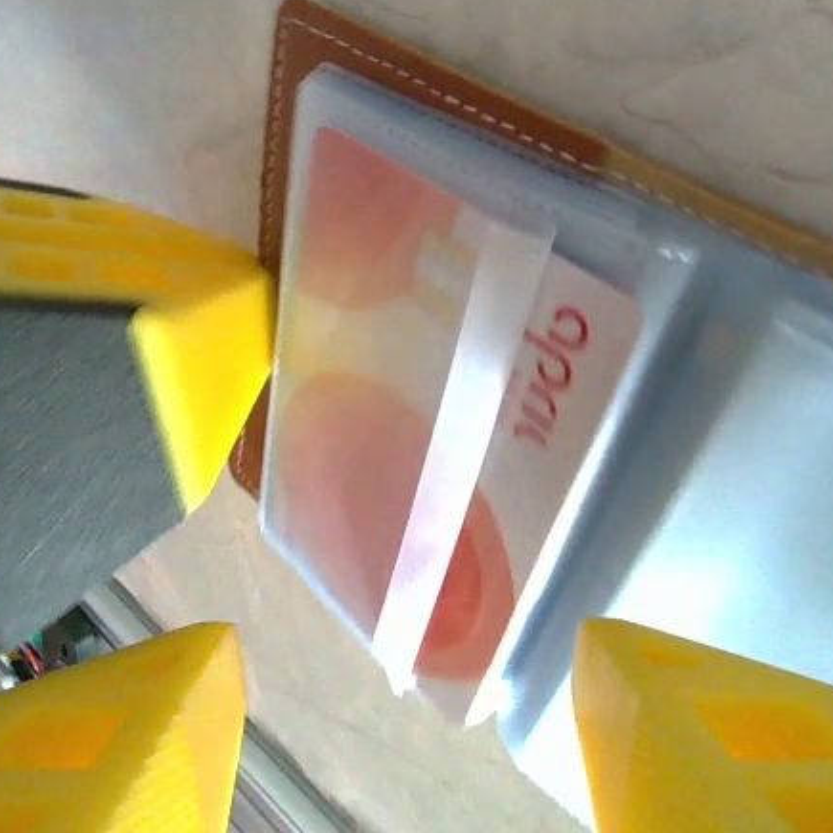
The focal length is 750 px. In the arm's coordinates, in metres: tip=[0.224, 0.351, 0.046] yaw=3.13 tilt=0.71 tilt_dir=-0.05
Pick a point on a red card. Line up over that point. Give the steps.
Red card: pixel (403, 450)
Spot straight below the gripper: (495, 579)
Offset right in the picture ≈ -0.017 m
Offset up in the picture ≈ 0.015 m
Picture right, in the arm's axes = (cos(yaw), sin(yaw)) = (cos(3.13), sin(3.13)) = (-1.000, 0.012)
Picture up, in the arm's axes = (-sin(yaw), cos(yaw)) = (-0.012, -1.000)
Move = offset right × picture right + offset up × picture up = -0.017 × (-1.000, 0.012) + 0.015 × (-0.012, -1.000) = (0.017, -0.015) m
Goal = tip + move = (0.224, 0.351) + (0.017, -0.015) = (0.241, 0.336) m
Length of the move = √(0.017² + (-0.015)²) = 0.023 m
Lined up already (within 0.02 m)? 0.023 ≥ 0.02, so no
